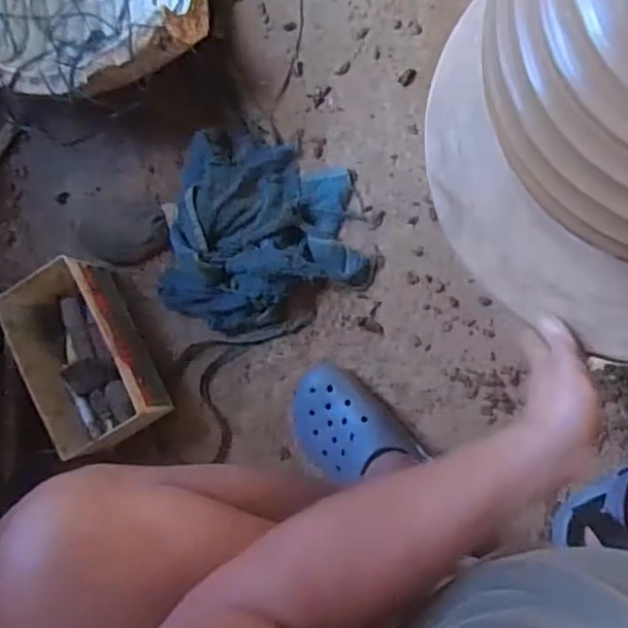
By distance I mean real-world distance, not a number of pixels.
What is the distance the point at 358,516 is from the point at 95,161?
74.3 centimetres

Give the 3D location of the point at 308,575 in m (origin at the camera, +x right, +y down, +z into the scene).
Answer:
(-0.001, 0.156, 0.378)

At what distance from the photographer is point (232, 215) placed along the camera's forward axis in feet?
2.762

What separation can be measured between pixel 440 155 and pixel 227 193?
365mm

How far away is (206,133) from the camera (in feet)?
2.894

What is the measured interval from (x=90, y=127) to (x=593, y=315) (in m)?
0.758

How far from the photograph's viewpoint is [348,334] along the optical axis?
843mm

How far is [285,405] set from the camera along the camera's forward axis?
2.798 feet

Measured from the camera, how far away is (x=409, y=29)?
844 mm

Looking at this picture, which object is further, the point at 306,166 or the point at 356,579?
the point at 306,166

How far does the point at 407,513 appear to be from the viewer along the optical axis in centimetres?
40.8

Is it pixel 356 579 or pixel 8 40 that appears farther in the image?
pixel 8 40

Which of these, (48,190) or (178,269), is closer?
(178,269)

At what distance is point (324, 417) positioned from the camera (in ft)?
2.567

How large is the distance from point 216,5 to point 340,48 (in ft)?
0.639

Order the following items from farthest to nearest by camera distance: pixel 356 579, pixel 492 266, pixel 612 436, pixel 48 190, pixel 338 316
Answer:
pixel 48 190, pixel 338 316, pixel 612 436, pixel 492 266, pixel 356 579

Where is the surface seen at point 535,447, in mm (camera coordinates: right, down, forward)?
(162, 96, 434)

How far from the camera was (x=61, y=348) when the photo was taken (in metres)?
0.896

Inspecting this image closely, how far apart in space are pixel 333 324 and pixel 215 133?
1.023ft

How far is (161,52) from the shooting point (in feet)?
2.607

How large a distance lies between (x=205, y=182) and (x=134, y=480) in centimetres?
46.9

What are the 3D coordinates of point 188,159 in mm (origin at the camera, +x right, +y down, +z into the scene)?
(-167, -216, 892)

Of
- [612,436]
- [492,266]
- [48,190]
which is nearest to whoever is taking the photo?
[492,266]
